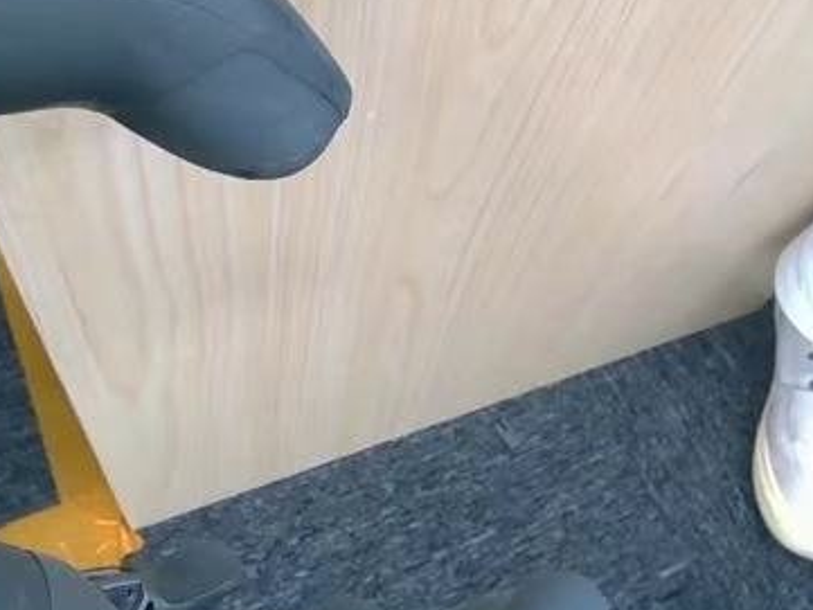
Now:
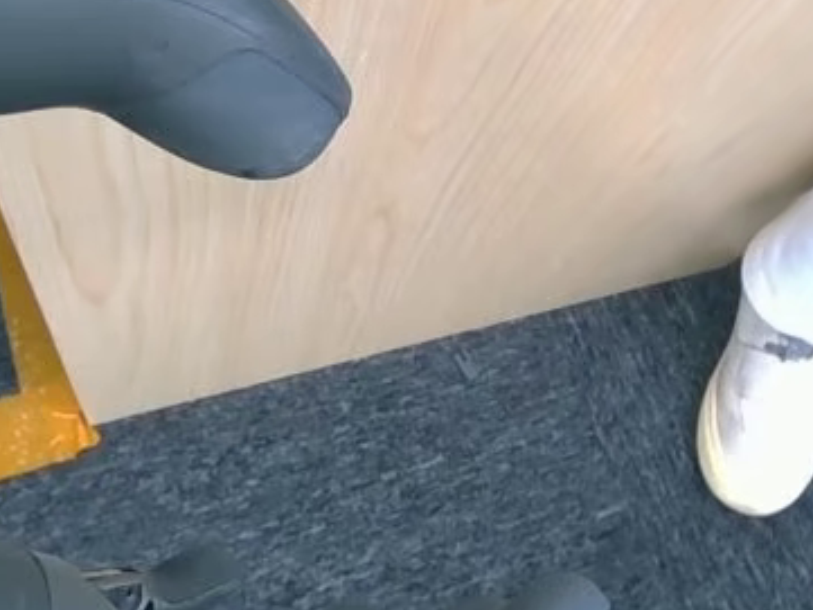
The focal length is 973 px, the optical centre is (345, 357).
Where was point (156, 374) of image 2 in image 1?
[194, 470]
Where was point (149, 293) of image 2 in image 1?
[180, 383]
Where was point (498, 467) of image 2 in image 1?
[552, 534]
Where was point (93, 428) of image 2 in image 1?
[136, 533]
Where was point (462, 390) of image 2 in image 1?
[506, 460]
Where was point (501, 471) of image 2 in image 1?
[555, 539]
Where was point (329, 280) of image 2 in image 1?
[359, 355]
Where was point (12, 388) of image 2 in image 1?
[52, 500]
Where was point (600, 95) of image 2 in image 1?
[609, 137]
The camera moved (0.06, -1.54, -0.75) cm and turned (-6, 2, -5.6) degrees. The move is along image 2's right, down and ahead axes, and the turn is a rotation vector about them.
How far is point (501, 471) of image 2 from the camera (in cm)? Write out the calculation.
Match in image 1: (555, 539)
Lens distortion: small
Corrected for the turn = (555, 539) rotated by (6, -2, 5.6) degrees = (504, 452)
Parallax in y = 452 − 471 = -19 px
Pixels from centre = 452 − 357 = 95 px
Depth = (focal length × move down − pixels from centre × move ahead) ÷ parallax = (973 × (-1.54) − 95 × (-0.75)) ÷ (-19) = (-1498.42 − (-71.25)) ÷ (-19) = -1427.17 ÷ (-19) = 75.1 cm
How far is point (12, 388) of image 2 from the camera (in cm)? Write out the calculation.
Match in image 1: (52, 500)
Lens distortion: small
Corrected for the turn = (52, 500) rotated by (6, -2, 5.6) degrees = (10, 367)
Parallax in y = 367 − 388 = -21 px
Pixels from centre = 367 − 357 = 10 px
Depth = (focal length × move down − pixels from centre × move ahead) ÷ parallax = (973 × (-1.54) − 10 × (-0.75)) ÷ (-21) = (-1498.42 − (-7.5)) ÷ (-21) = -1490.92 ÷ (-21) = 71.0 cm
